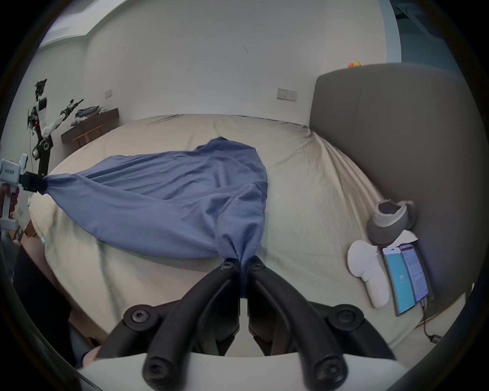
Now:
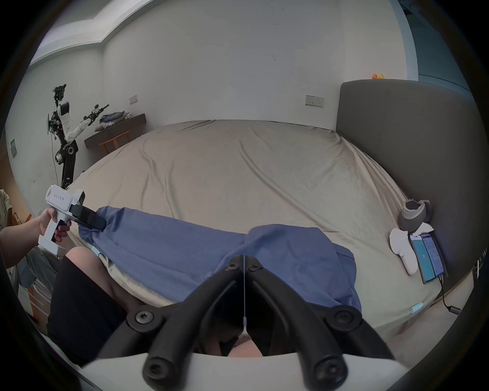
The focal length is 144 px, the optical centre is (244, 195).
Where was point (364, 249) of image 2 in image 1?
[298, 271]
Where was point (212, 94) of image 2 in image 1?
[182, 88]
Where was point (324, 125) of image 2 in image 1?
[297, 120]
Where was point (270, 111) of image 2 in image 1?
[239, 105]
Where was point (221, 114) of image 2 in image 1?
[190, 108]
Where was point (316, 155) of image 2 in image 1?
[272, 147]
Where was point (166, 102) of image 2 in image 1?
[138, 96]
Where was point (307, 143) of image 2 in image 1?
[266, 136]
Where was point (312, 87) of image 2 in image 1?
[285, 80]
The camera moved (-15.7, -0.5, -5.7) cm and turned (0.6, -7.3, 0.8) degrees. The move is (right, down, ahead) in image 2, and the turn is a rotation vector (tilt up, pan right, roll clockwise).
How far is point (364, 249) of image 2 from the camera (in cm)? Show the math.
In image 1: (298, 271)
Lens distortion: too large to triangulate
Depth by eye: about 22.8 cm
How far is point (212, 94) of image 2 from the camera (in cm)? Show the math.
In image 1: (182, 88)
Lens distortion: too large to triangulate
Depth by eye: about 119.7 cm
